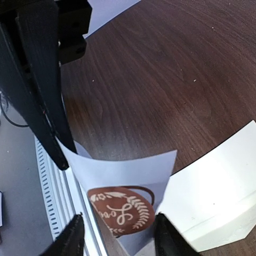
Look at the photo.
Prompt: Camera-to-small white sticker card at (119, 170) range (cm)? No need to be exact. Format: JSON
Response: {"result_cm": 6}

Prompt: Check if the point at (221, 9) is closer to camera than the round brown sticker at (120, 211). Format: JSON
Response: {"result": false}

Prompt: From where this photo was taken, how far away is the point at (1, 51) (cm)? No need to be exact. Format: JSON
Response: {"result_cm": 6}

